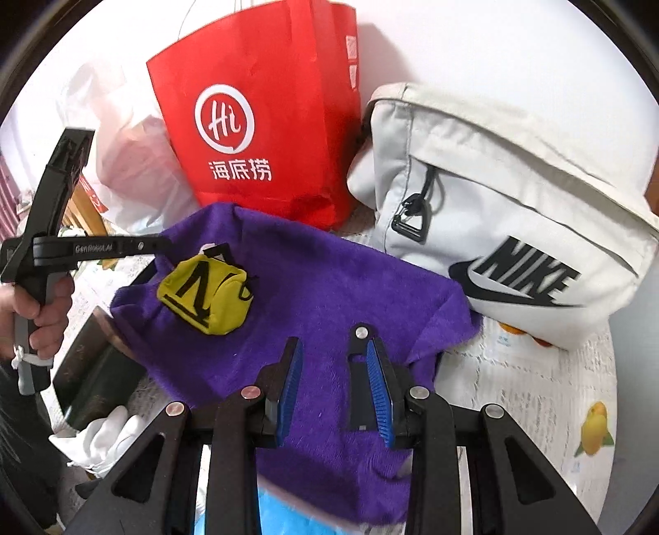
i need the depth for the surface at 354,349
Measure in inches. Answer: Depth: 8.3 inches.
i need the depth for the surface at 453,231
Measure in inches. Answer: Depth: 7.1 inches.
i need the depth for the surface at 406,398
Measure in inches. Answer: Depth: 3.0 inches.
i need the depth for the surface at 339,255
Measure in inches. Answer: Depth: 10.1 inches.
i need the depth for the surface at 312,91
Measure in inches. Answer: Depth: 6.8 inches.
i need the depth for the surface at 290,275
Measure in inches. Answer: Depth: 10.5 inches.
